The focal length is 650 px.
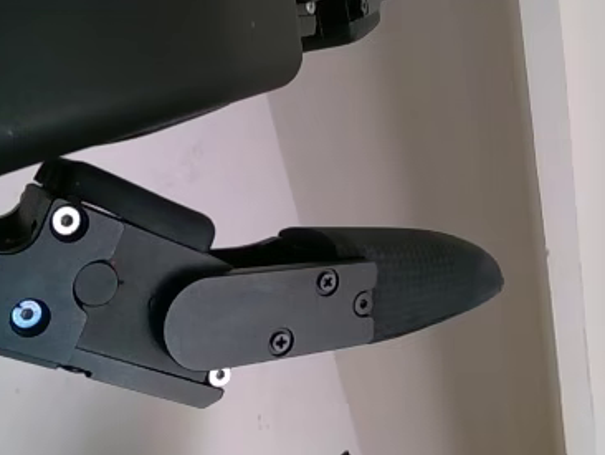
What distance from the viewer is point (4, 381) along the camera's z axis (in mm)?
244

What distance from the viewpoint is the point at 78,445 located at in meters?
0.280

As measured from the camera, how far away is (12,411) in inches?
9.64

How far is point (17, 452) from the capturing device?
0.244 metres

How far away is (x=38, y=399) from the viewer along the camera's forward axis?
0.854 ft
